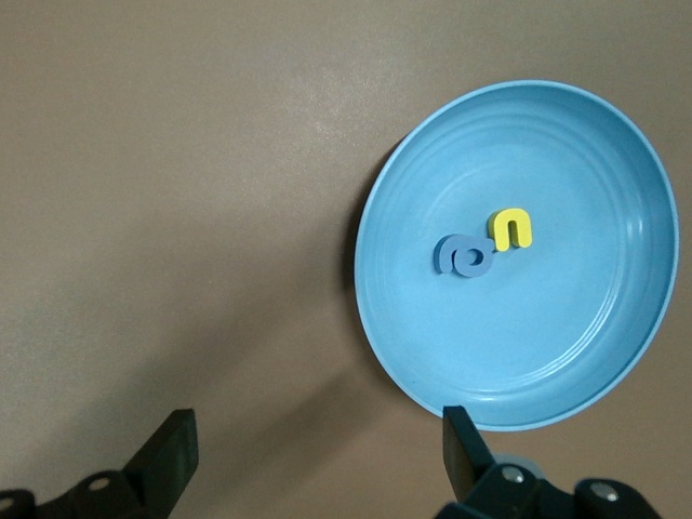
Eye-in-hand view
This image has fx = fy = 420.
1. 1 cm of clearance, enough for the yellow u-shaped letter?
Nope.
2. Camera distance of the blue plate, in centimeters? Round it.
26
3. The yellow u-shaped letter — depth, in centimeters? Round it.
25
